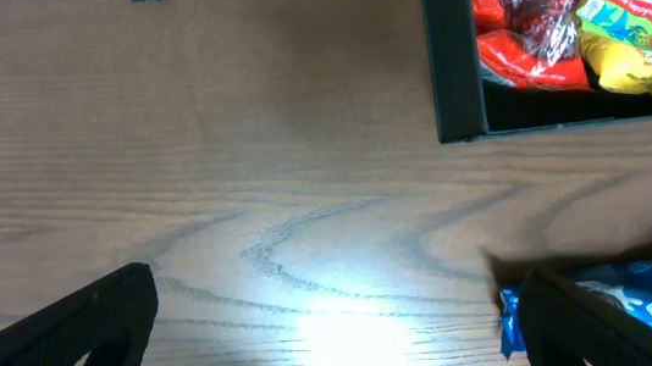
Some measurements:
Relative to the hand, does the yellow packet at pixel (636, 72) fall on the left or right?
Looks like right.
The yellow packet at pixel (636, 72): how far above or below the gripper axis, as the wrist camera sees it?
Approximately 0.6 cm up.
